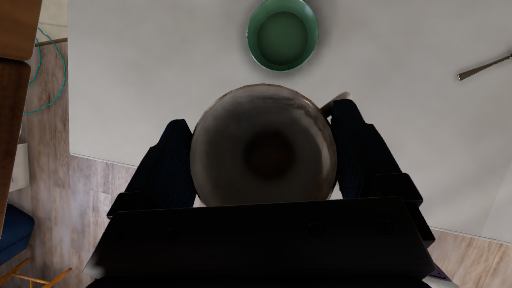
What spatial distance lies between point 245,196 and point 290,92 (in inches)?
3.24

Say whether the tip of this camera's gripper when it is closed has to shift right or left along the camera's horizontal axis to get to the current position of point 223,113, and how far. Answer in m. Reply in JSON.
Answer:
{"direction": "left", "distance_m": 0.023}

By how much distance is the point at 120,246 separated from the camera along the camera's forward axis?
2.58 inches

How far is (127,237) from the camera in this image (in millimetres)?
67

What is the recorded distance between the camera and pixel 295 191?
0.15 m

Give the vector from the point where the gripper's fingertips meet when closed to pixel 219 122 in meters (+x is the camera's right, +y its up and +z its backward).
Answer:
(-0.027, 0.008, -0.008)

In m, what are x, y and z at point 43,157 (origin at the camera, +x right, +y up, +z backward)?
(-1.699, -0.108, -1.693)

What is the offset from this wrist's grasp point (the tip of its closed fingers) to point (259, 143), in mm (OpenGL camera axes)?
(0, -6, -43)

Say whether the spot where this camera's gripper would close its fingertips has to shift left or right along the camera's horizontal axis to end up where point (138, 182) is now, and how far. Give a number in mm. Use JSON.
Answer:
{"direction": "left", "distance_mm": 54}

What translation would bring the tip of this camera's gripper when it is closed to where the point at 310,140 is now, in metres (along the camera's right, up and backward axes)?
(0.036, -0.004, -0.018)

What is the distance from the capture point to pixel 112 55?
21.01 inches

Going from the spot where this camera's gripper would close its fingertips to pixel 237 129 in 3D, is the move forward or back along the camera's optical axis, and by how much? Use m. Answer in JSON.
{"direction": "forward", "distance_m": 0.031}

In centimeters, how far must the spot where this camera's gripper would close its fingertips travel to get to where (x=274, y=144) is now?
4.4

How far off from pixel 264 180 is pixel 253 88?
3.17 inches

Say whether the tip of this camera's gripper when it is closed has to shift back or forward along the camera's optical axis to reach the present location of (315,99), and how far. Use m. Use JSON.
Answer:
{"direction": "forward", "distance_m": 0.359}

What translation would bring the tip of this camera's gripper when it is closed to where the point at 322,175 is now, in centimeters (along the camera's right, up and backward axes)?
(3.7, -2.5, 0.4)

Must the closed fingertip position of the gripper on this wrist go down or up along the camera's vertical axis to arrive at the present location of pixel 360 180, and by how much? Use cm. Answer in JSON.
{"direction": "down", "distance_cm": 2.0}

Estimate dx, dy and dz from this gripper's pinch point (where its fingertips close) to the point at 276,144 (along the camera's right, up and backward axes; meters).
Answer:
(0.014, -0.006, -0.041)

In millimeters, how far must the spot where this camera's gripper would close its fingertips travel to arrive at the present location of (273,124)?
37

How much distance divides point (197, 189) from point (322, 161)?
77mm
